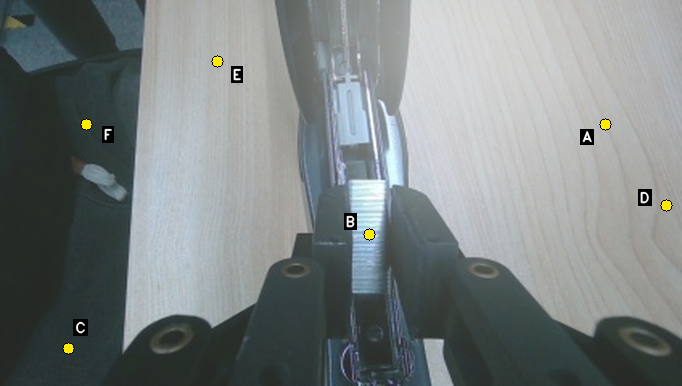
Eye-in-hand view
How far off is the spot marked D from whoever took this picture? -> 6.6 inches, roughly.
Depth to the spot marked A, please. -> 7.1 inches.
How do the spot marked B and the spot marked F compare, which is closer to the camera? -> The spot marked B, by the look of it.
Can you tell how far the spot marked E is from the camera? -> Depth: 8.1 inches.
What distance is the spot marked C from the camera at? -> Roughly 8.9 inches.
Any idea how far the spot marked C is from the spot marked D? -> 13.9 inches or so.
